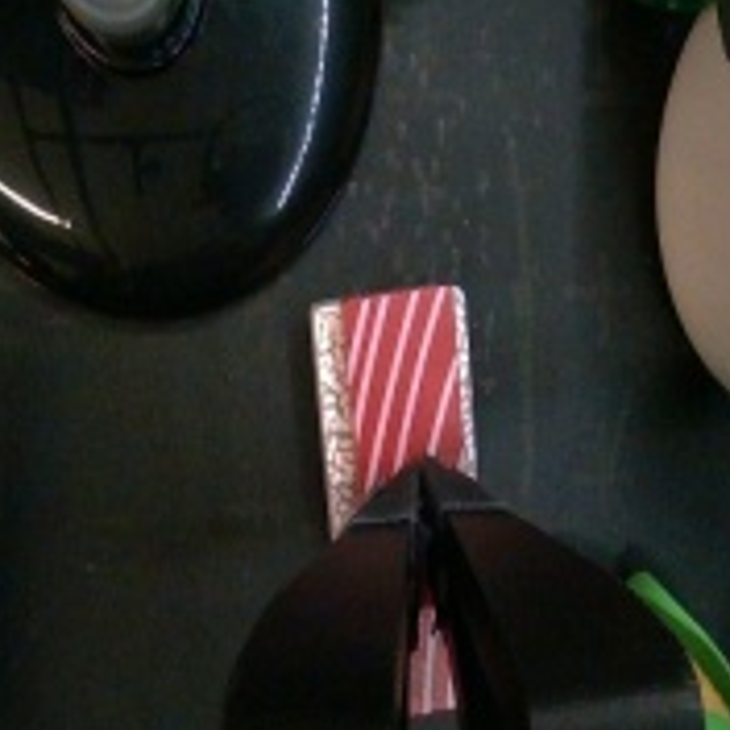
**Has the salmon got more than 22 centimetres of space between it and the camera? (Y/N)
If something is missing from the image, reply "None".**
N

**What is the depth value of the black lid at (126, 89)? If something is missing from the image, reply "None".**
Approx. 14.2 centimetres

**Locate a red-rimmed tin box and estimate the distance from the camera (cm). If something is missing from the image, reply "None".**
None

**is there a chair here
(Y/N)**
N

